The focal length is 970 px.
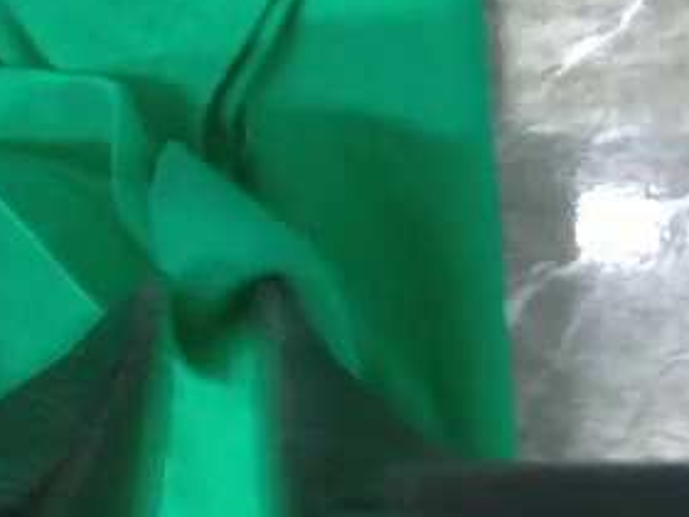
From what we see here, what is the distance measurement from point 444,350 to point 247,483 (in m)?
0.069

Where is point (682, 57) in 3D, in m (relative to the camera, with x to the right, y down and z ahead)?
(0.060, -0.036, 0.176)

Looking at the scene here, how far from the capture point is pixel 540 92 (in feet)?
0.622

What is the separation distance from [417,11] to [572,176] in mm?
44

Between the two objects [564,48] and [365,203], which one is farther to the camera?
[365,203]

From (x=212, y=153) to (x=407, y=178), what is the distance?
4.6cm

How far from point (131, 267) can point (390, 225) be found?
0.063m

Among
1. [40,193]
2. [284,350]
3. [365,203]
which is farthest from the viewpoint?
[40,193]

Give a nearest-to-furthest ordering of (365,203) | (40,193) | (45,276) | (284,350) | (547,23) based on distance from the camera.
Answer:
(284,350), (547,23), (365,203), (40,193), (45,276)

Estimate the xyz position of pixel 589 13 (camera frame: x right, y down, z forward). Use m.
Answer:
(0.045, -0.045, 0.180)

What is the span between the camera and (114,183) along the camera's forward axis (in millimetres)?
222

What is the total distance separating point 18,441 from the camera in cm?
8.4

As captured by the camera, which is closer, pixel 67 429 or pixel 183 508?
pixel 67 429

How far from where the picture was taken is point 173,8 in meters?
0.210

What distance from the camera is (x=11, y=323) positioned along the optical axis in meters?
0.271

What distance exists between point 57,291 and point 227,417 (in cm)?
5.9

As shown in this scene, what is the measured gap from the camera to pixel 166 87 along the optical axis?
8.54 inches

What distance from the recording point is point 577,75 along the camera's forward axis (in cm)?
18.5

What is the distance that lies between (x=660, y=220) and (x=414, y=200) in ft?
0.154

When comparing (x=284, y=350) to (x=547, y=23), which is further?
(x=547, y=23)

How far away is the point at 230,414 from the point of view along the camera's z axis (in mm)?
239

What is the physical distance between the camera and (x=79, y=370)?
0.340 feet

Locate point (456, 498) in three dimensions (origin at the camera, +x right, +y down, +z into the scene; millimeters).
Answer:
(4, 10, 40)
